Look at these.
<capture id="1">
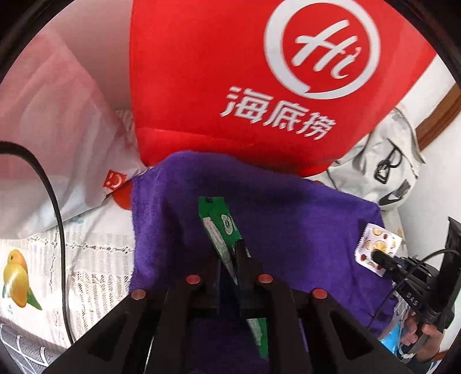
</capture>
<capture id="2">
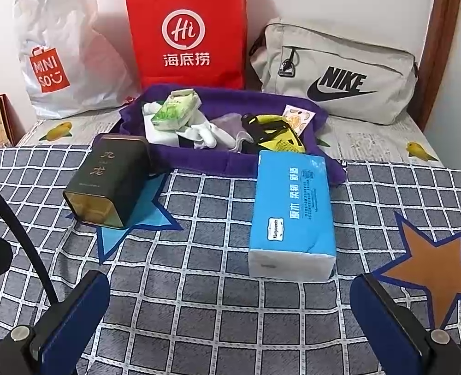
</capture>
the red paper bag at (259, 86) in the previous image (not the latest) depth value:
9 centimetres
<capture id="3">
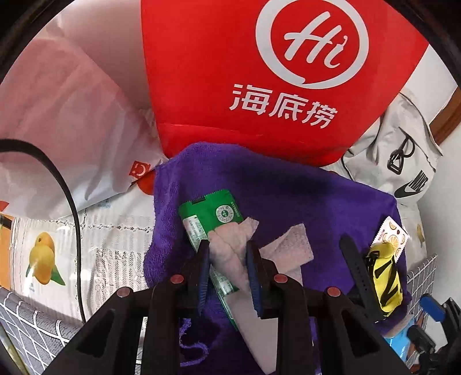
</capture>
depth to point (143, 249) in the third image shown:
15 centimetres
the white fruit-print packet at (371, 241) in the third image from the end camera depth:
20 centimetres
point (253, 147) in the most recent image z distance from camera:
17 centimetres
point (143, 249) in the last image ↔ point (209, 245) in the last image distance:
8 centimetres
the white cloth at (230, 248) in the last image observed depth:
12 centimetres
